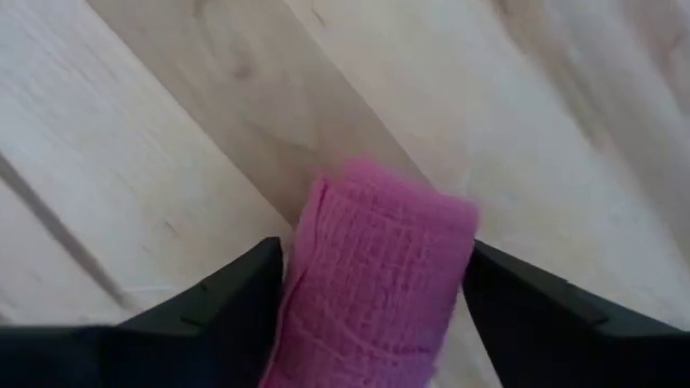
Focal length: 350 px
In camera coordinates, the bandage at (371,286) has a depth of 3.3 inches.
